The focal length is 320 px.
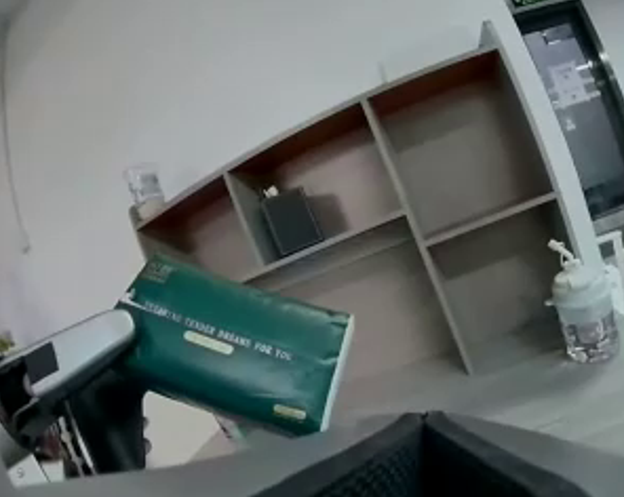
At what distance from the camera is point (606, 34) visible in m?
1.996

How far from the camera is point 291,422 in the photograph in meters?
0.188

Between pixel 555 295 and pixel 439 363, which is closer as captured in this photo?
pixel 555 295

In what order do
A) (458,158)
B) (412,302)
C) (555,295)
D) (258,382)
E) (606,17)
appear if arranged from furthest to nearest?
(606,17)
(412,302)
(458,158)
(555,295)
(258,382)

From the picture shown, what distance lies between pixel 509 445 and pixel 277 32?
2.802 feet

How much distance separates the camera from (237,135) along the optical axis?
0.770m

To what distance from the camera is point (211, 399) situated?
20.1 centimetres

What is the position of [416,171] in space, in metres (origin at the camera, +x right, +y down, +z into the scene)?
(0.205, -0.160, 0.613)

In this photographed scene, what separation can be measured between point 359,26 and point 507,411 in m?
0.793

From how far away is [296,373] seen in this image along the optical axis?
197 mm

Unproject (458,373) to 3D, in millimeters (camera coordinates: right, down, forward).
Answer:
(267, 245, 535)

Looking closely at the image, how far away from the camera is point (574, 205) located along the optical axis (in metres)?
0.483

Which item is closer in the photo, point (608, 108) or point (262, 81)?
point (262, 81)

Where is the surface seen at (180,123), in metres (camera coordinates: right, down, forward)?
(-0.356, -0.320, 0.837)

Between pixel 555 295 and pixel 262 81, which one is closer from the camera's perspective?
pixel 555 295

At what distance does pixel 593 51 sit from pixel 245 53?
3.651 m

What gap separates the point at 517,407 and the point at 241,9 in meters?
1.030

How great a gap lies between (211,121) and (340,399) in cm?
72.9

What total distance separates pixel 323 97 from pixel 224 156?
0.280m

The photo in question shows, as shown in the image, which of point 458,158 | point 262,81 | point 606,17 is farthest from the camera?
point 606,17

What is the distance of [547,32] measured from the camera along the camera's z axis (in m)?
2.335

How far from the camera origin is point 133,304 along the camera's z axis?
0.213 m

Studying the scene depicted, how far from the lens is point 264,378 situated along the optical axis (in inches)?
7.68
